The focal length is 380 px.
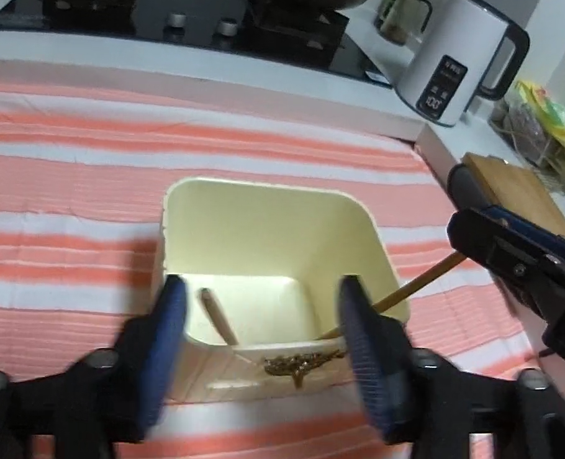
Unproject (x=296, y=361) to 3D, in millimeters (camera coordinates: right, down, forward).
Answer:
(9, 81, 224)

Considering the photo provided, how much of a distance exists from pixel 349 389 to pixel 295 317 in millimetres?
88

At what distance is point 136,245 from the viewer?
1.152ft

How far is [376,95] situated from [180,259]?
1.612ft

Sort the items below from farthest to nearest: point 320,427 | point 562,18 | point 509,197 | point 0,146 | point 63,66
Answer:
1. point 562,18
2. point 509,197
3. point 63,66
4. point 0,146
5. point 320,427

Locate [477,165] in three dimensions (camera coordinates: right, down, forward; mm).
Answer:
(316, -95, 555)

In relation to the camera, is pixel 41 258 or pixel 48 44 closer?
pixel 41 258

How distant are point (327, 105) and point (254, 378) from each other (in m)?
0.45

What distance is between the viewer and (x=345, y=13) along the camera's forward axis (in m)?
1.00

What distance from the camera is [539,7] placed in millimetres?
580

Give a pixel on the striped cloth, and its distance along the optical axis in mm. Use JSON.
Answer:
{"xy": [14, 222], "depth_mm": 309}

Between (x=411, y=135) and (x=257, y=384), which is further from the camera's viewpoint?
(x=411, y=135)

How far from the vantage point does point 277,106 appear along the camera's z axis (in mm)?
550

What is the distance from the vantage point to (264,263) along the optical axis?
0.35 m

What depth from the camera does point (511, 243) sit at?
5.49 inches

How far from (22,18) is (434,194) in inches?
29.04

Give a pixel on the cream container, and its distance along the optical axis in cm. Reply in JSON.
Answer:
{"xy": [270, 234], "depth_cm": 32.4}

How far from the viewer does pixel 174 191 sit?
0.833 feet

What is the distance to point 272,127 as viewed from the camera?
546 millimetres
